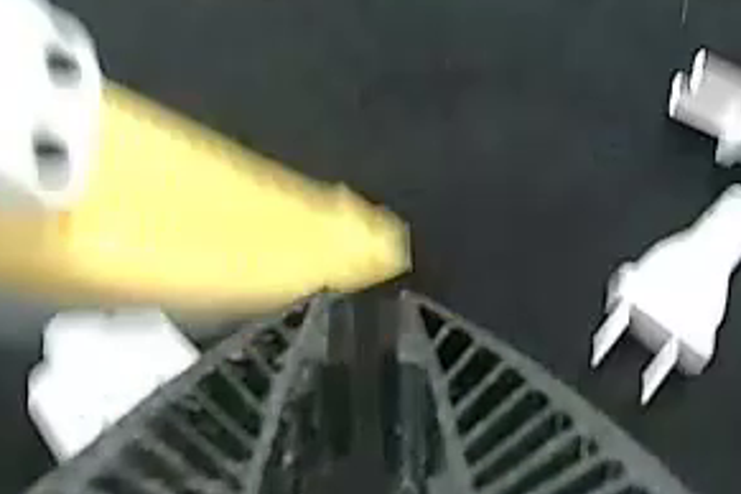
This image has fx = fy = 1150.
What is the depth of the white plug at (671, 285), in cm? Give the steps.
Real size ~ 2.2 cm
Edge pixels: (623, 267), (725, 307)
Size in pixels = sqrt((725 - 623)**2 + (307 - 267)**2) = 110 px
Distance = focal length * real size / size in pixels = 1150 * 2.2 / 110 = 23.0 cm
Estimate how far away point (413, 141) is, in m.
0.257
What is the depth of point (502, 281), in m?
0.248
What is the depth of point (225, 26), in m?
0.261
